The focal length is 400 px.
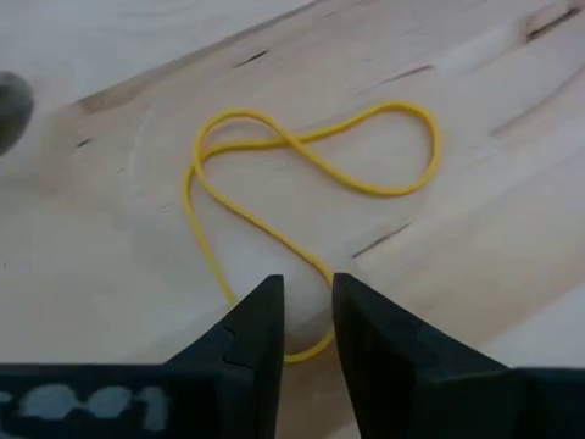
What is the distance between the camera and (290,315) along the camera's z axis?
11.2cm

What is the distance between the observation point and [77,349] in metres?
0.107

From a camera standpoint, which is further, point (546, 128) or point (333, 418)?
point (546, 128)

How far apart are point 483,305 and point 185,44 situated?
0.431 ft

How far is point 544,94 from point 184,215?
12.8cm

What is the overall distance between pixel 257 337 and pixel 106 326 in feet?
0.205

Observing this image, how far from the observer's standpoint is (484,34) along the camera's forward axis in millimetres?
147

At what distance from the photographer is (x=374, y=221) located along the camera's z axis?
12.2 centimetres

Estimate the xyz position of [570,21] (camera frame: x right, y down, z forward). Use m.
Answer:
(0.103, -0.073, 0.150)

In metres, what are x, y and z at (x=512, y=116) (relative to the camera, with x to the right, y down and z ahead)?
(0.074, -0.035, 0.135)

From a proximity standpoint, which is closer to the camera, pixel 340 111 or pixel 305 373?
pixel 305 373

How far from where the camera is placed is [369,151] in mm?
130

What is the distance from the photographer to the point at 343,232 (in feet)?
0.394

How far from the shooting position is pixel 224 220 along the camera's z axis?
12.1 centimetres

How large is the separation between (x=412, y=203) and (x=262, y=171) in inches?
1.89

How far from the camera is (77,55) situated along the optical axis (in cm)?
14.0

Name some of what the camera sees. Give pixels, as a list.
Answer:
- yellow rubber band (310, 148)

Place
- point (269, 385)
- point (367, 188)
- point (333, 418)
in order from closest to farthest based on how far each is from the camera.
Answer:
point (269, 385) < point (333, 418) < point (367, 188)
